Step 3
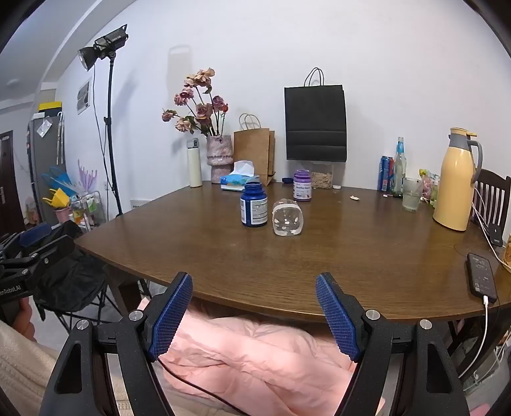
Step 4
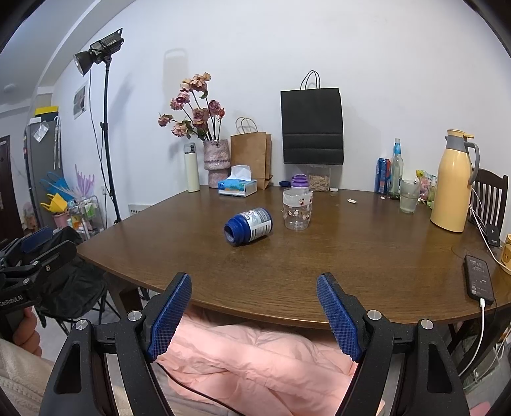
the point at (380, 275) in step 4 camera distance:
29.1 centimeters.
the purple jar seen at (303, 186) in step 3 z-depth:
65.2 centimeters.
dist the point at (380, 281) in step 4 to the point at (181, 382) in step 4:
36.3 centimeters.
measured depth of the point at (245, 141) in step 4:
93.3 centimeters.
